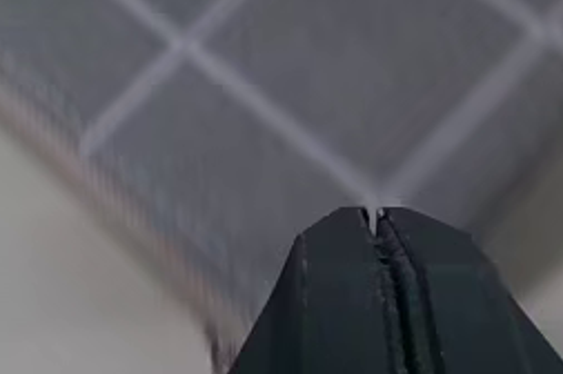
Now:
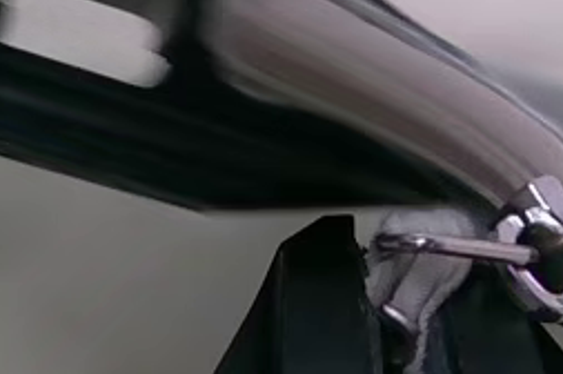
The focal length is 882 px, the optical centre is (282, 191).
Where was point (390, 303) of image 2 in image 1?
moved
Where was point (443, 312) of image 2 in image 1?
on the gripper
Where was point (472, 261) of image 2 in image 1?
moved
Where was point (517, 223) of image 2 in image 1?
moved
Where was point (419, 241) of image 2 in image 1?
moved
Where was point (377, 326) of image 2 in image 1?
on the gripper
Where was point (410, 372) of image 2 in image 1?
on the gripper
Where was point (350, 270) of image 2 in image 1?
on the gripper
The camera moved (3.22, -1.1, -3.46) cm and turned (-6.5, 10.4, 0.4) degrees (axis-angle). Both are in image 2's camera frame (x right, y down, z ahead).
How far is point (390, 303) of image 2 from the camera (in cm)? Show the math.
Match in image 1: it moved, so can't triangulate
Depth ≈ 7.5 cm
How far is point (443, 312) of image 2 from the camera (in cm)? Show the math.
Match in image 1: it moves with the camera, so can't triangulate
Depth ≈ 7.2 cm
